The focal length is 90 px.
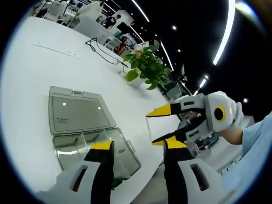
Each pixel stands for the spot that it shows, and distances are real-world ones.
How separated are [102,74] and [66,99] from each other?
0.963 feet

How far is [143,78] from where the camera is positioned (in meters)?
0.61

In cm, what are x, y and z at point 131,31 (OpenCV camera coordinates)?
(-38.0, -405.3, 401.0)

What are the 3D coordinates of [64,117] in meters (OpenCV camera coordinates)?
(-0.143, 0.032, 0.127)

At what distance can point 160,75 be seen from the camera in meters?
0.59

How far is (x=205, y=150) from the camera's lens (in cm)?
175.1

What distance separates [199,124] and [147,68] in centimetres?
49.7

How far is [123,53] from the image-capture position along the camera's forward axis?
387.7 centimetres

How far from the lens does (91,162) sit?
0.185ft

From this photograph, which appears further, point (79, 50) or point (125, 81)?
point (125, 81)

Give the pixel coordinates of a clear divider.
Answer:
[159,128]

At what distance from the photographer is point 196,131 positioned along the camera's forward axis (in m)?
0.15

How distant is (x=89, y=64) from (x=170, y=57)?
5.48m

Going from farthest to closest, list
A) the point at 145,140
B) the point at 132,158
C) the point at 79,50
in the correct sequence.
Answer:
the point at 79,50 → the point at 145,140 → the point at 132,158

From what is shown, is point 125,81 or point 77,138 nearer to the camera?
point 77,138

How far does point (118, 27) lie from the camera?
2526 mm

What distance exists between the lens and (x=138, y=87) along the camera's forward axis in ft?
2.33

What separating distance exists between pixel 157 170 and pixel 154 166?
0.03 m
